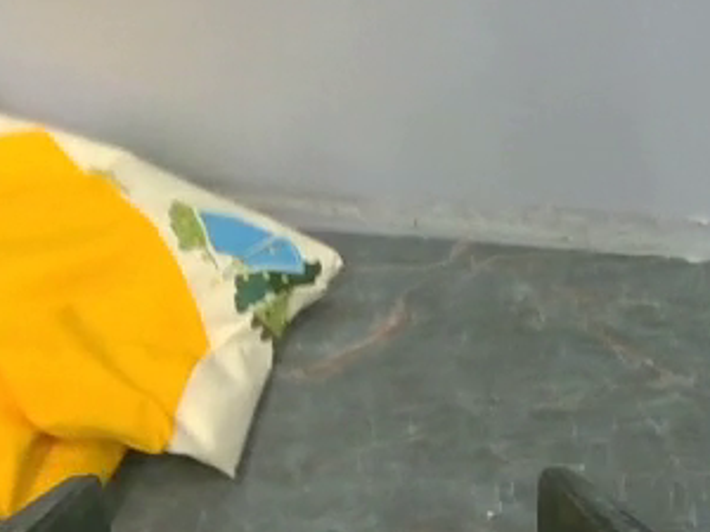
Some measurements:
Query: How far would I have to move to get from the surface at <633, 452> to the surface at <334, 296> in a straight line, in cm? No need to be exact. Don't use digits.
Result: Nineteen centimetres.
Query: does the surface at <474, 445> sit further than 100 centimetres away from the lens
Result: Nope.
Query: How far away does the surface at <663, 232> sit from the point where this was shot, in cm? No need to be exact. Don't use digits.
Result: Fifty-seven centimetres.
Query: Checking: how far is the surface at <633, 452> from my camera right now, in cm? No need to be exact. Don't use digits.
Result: Forty-seven centimetres.
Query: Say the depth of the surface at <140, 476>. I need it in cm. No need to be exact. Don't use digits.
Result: Forty-six centimetres.
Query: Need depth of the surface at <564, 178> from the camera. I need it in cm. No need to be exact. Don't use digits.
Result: Fifty-six centimetres.
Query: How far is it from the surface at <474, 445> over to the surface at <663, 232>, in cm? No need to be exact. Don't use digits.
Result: Nineteen centimetres.
